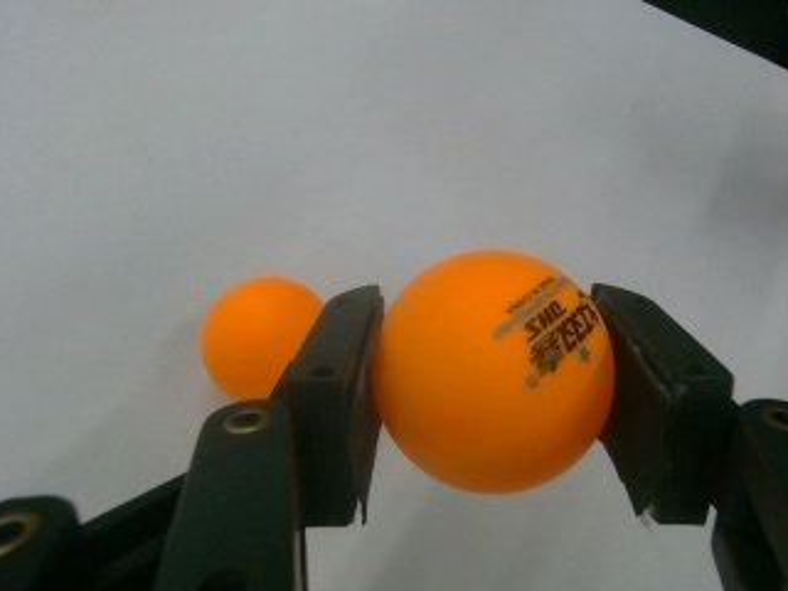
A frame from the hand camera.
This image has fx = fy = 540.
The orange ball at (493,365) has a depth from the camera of 6.5cm.
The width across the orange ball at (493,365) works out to 3.4cm.
